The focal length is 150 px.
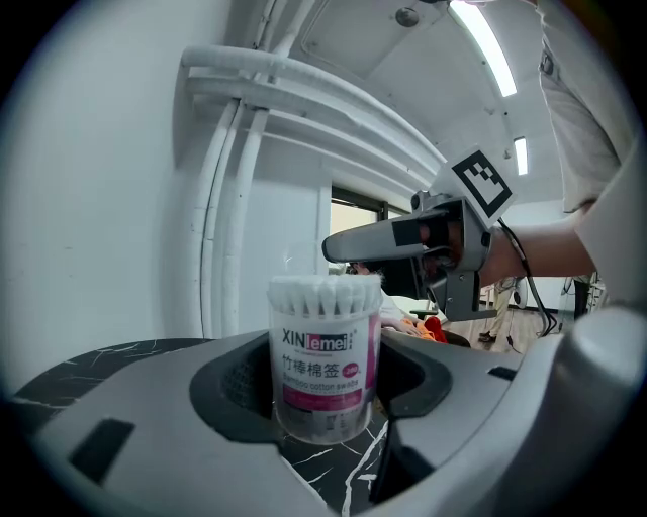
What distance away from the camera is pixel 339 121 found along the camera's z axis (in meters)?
0.882

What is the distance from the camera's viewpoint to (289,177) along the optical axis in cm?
107.0

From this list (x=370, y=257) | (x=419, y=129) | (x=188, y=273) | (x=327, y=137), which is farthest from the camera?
(x=419, y=129)

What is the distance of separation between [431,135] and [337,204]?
6.054 feet

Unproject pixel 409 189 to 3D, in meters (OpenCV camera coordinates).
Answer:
(1.172, -0.920, 1.794)

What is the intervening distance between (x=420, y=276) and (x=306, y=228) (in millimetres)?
1032

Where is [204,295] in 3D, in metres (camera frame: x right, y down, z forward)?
(-0.599, 0.193, 0.655)

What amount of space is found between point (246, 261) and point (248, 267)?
42mm

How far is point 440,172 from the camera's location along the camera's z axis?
11.2 cm

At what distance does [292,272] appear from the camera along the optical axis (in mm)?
1090

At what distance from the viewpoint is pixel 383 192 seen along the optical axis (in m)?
1.635

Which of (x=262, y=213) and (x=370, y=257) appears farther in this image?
(x=262, y=213)

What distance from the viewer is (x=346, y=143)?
1.213m

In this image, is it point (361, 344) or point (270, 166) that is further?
point (270, 166)

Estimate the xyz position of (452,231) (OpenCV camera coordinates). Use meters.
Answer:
(0.115, -0.023, 0.111)

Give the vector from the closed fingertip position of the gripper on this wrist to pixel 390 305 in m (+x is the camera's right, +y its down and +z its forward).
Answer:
(0.586, 0.365, 1.129)

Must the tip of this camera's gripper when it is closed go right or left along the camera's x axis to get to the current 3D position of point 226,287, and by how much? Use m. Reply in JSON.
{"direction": "left", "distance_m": 0.488}

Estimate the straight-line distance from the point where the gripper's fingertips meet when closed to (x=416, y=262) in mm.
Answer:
123

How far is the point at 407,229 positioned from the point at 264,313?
3.550 ft

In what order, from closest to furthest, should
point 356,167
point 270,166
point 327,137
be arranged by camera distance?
1. point 270,166
2. point 327,137
3. point 356,167

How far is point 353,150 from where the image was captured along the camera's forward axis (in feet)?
4.274

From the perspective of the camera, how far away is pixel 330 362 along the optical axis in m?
0.056

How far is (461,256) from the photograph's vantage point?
0.109 m

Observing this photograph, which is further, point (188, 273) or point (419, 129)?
point (419, 129)

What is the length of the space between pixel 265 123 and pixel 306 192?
0.578m

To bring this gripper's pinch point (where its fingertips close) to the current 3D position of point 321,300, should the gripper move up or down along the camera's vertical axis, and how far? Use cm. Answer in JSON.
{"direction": "up", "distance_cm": 3.7}

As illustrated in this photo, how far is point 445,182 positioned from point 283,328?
0.561 feet
